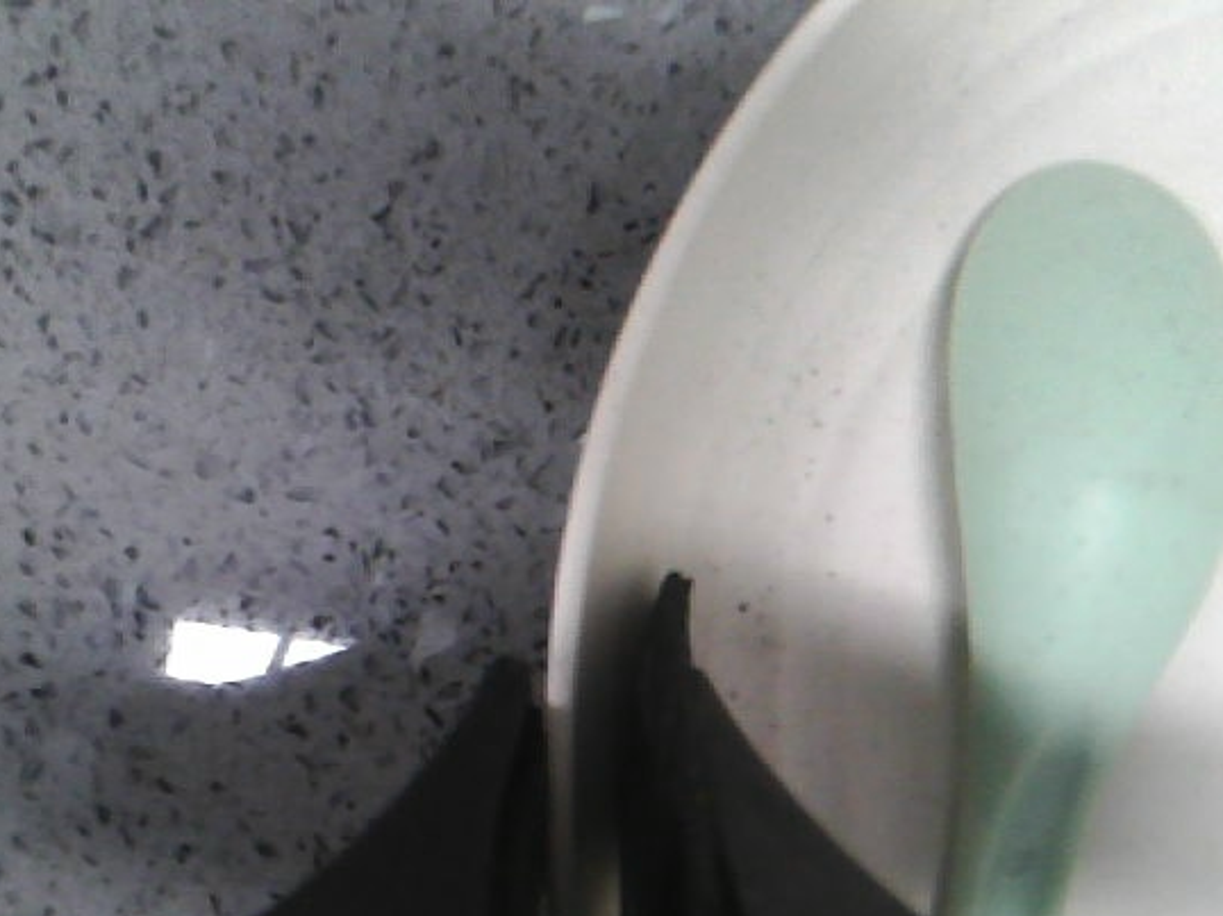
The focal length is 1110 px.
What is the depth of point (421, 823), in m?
0.09
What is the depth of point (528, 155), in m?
0.14
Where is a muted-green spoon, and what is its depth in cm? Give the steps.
Location: (1096, 353)
Opposite edges: (965, 574), (1208, 578)
Span in pixels = √((1208 - 965)² + (578 - 574)²) = 243 px
True span ≈ 3.2 cm
Depth = focal length × true span / span in pixels = 1110 × 3.2 / 243 = 14.6 cm
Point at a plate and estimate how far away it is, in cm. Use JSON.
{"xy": [769, 444], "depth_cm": 14.1}
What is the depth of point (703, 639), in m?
0.14
